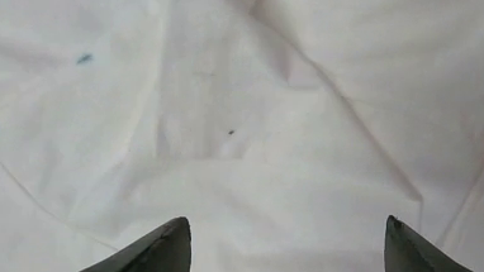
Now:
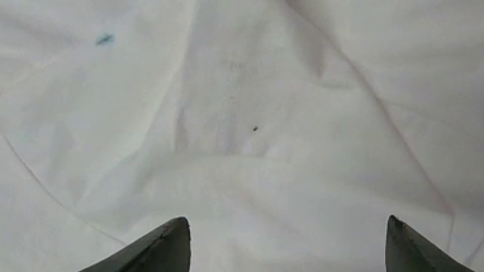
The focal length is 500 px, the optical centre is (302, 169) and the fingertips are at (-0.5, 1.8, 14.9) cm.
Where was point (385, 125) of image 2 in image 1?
[352, 121]
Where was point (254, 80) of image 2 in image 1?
[226, 87]
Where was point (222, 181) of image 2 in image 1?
[204, 183]
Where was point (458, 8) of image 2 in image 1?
[411, 8]
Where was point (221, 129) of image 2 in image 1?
[198, 135]
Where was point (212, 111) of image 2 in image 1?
[189, 119]
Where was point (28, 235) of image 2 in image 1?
[22, 246]
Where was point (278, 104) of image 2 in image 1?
[250, 108]
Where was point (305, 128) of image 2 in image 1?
[278, 129]
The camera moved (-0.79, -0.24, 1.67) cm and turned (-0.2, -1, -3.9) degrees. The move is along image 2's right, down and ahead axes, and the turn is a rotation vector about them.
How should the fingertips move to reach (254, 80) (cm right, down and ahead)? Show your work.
In image 1: (226, 87)
Lens distortion: small
Without the rotation = (226, 87) rotated by (0.2, 1, 3.9) degrees = (241, 81)
Parallax in x = 241 - 254 = -13 px
Pixels from centre = 241 - 302 = -61 px
Depth = (focal length * move right - pixels from centre * move ahead) / parallax = (500 * (-0.79) - (-61) * 1.67) / (-13) = (-395 - (-101.87)) / (-13) = -293.13 / (-13) = 22.5 cm
Right of the camera = (x - centre x) * depth / focal length = (254 - 302) * 22.5 / 500 = -2.2 cm
Down from the camera = (y - centre y) * depth / focal length = (80 - 169) * 22.5 / 500 = -4.0 cm
Offset = (right, down, depth) - fingertips = (-2.2, -4.0, 22.5) - (-0.5, 1.8, 14.9) = (-1.7, -5.8, 7.6) cm
Between the fingers? no
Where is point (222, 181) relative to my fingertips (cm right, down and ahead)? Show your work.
In image 1: (204, 183)
Lens distortion: small
Without the rotation = (204, 183) rotated by (0.2, 1, 3.9) degrees = (212, 175)
Parallax in x = 212 - 222 = -10 px
Pixels from centre = 212 - 302 = -90 px
Depth = (focal length * move right - pixels from centre * move ahead) / parallax = (500 * (-0.79) - (-90) * 1.67) / (-10) = (-395 - (-150.3)) / (-10) = -244.7 / (-10) = 24.5 cm
Right of the camera = (x - centre x) * depth / focal length = (222 - 302) * 24.5 / 500 = -3.9 cm
Down from the camera = (y - centre y) * depth / focal length = (181 - 169) * 24.5 / 500 = 0.6 cm
Offset = (right, down, depth) - fingertips = (-3.9, 0.6, 24.5) - (-0.5, 1.8, 14.9) = (-3.4, -1.2, 9.6) cm
Between the fingers? no
